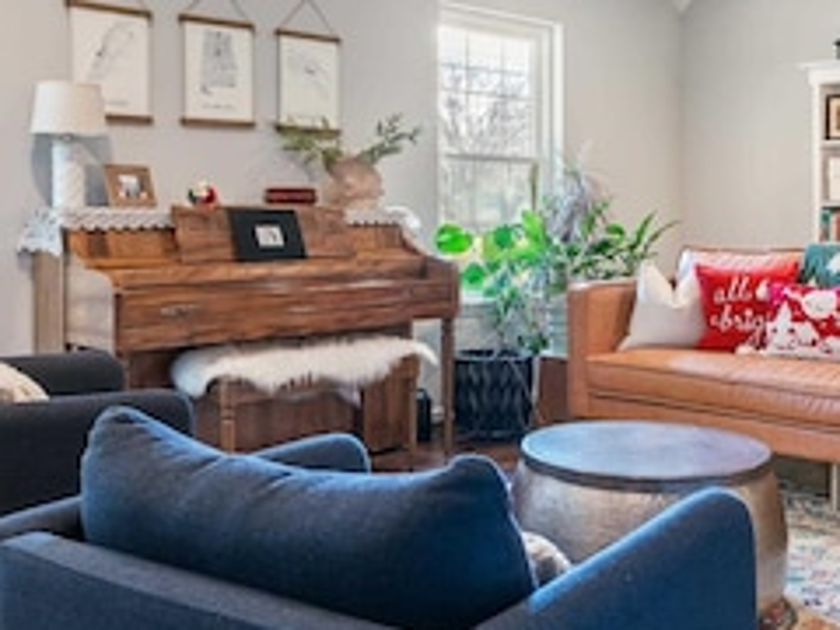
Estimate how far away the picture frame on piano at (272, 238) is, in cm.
409.0
